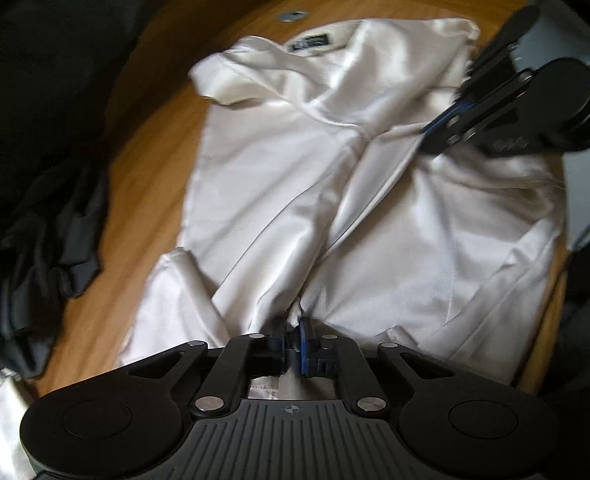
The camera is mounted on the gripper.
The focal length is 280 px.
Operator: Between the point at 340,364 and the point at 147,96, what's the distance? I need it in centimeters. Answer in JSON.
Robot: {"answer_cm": 49.3}
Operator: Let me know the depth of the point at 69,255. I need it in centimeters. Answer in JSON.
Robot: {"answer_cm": 24.6}
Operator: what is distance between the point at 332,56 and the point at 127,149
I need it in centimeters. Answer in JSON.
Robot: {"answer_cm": 31.1}
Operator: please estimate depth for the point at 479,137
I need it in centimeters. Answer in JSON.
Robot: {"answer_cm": 13.2}
